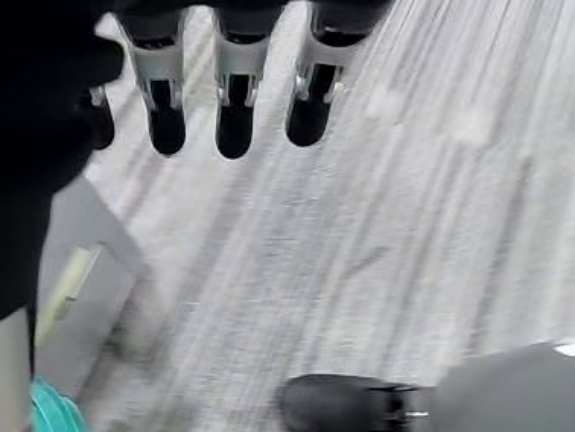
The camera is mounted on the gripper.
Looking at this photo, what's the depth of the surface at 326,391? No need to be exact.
451 mm from the camera.

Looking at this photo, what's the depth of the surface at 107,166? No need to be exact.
592 mm from the camera.

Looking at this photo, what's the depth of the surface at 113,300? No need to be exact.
470 mm from the camera.

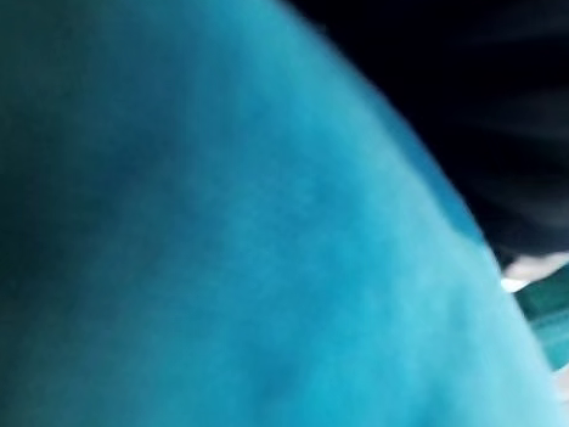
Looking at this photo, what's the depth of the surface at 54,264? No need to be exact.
34 mm from the camera.

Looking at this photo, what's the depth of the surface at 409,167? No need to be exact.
64 mm from the camera.

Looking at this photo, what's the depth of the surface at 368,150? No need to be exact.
58 mm from the camera.

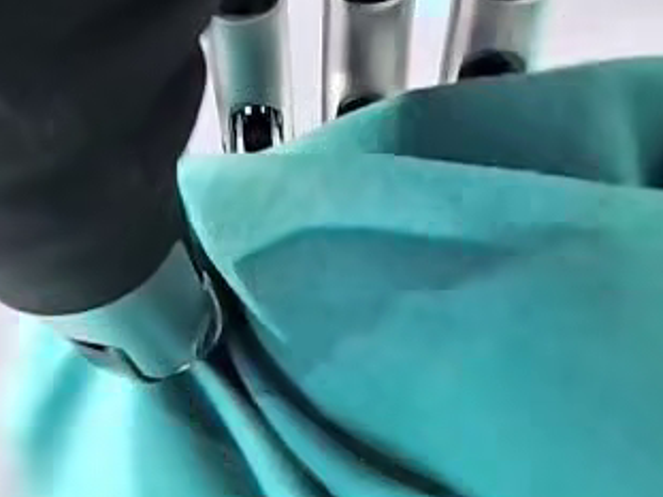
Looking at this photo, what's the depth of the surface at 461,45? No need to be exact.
125 mm from the camera.

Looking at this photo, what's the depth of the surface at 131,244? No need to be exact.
76 mm from the camera.

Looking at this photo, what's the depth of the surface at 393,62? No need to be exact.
133 mm from the camera.

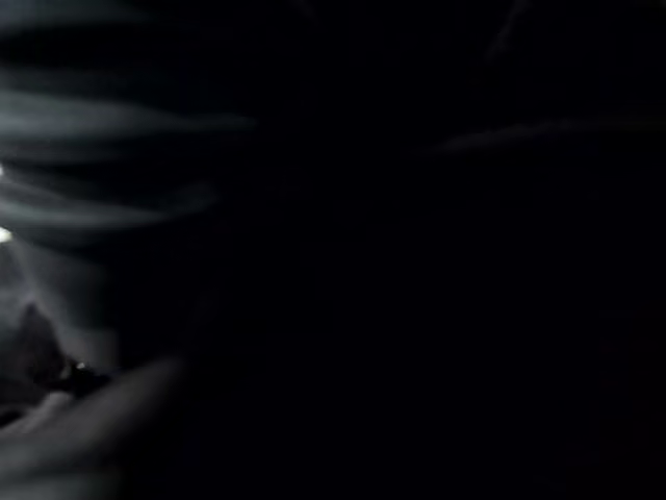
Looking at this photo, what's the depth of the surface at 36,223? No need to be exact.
76 mm from the camera.

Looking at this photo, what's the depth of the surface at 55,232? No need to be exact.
77 mm from the camera.

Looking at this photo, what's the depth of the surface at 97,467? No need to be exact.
29 mm from the camera.

